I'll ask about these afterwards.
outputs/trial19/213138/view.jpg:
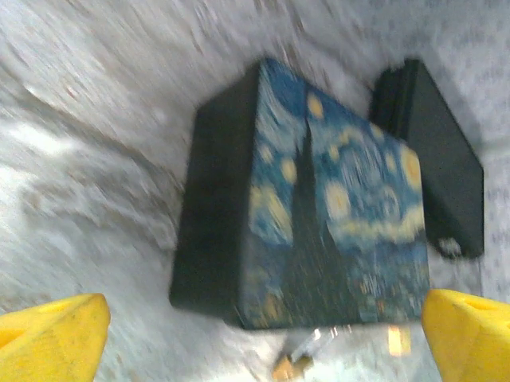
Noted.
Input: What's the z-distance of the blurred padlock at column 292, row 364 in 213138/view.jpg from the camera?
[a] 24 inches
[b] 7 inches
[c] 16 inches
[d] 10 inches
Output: d
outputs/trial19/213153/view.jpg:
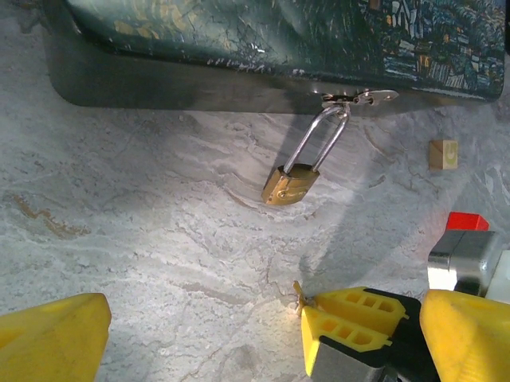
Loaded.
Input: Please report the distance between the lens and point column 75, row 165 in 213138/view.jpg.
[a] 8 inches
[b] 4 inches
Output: a
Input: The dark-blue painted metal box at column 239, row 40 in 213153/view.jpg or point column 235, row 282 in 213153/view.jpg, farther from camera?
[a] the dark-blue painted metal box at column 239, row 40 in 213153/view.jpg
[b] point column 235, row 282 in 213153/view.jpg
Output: b
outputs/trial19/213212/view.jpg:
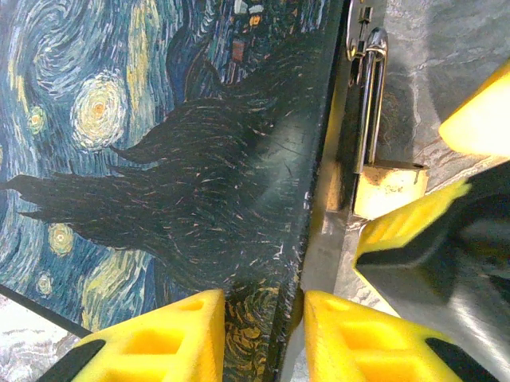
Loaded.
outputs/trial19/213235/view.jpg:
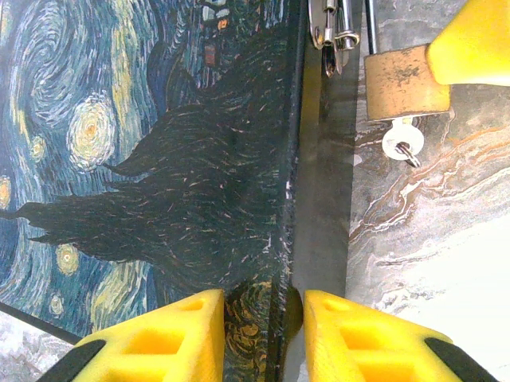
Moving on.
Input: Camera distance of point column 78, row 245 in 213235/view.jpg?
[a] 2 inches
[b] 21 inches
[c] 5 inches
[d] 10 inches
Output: c
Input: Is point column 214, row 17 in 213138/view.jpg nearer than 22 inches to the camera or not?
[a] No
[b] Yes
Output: b
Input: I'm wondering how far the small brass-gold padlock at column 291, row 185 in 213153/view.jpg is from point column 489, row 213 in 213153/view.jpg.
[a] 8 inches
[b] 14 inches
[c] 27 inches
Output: b
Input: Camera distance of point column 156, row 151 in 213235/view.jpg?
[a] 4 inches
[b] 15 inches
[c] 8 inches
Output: a
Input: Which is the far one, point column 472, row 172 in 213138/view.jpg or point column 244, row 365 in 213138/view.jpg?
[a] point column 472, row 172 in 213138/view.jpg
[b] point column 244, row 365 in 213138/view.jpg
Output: a
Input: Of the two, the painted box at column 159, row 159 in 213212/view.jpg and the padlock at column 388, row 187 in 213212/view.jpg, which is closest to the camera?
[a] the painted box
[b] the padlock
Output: a
